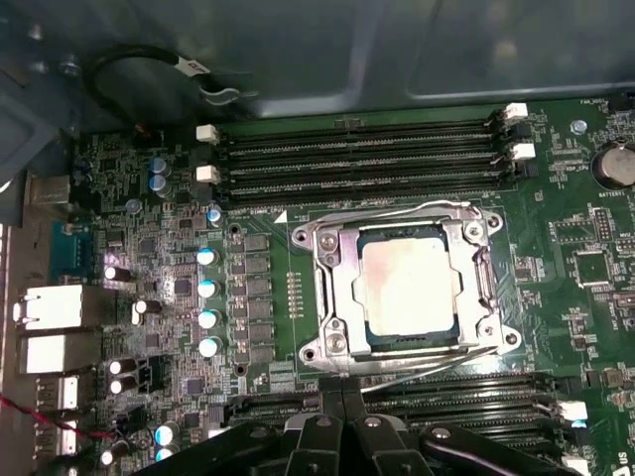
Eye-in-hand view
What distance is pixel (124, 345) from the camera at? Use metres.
0.18 meters
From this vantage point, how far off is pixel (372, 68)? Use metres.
0.17 meters
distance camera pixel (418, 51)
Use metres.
0.16 meters
